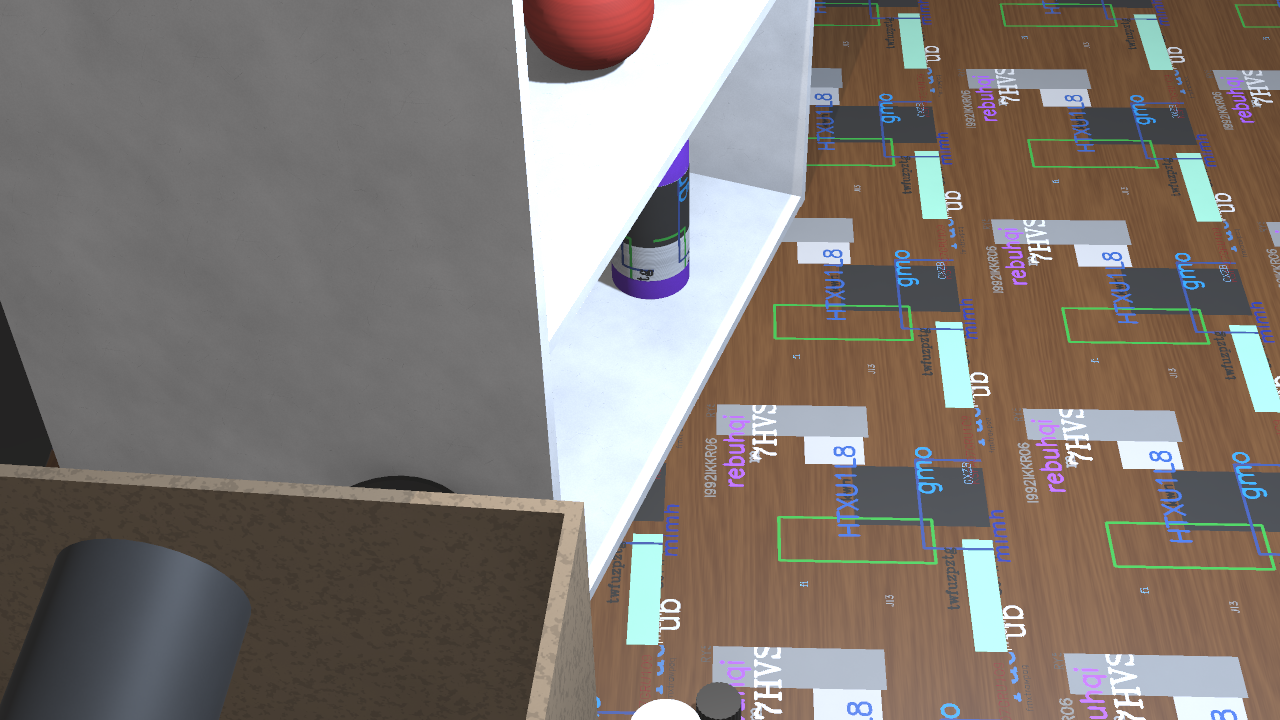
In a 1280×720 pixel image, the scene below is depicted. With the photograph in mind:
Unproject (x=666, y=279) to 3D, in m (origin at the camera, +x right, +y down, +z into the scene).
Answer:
(0.017, -0.050, 1.094)

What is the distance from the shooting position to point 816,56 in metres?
1.316

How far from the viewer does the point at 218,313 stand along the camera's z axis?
838 mm

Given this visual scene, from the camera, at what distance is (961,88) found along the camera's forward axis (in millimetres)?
1280

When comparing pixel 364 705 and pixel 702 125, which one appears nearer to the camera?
pixel 364 705

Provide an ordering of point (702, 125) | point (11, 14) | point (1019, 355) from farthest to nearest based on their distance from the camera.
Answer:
point (702, 125)
point (1019, 355)
point (11, 14)

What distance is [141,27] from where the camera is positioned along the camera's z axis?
732mm

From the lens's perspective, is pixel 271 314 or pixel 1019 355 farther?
pixel 1019 355

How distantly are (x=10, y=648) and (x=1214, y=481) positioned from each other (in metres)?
0.641

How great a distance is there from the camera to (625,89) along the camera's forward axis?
0.922 metres

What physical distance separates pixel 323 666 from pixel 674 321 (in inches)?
15.36

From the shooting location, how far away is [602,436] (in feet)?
3.326

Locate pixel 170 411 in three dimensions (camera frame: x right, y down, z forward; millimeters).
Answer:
(-243, 27, 907)

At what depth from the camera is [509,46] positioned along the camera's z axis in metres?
0.665

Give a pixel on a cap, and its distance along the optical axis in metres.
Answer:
(718, 702), 0.869 metres

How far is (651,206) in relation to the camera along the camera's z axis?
1.052m

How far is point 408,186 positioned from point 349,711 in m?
0.239

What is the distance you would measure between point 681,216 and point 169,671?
1.701 feet
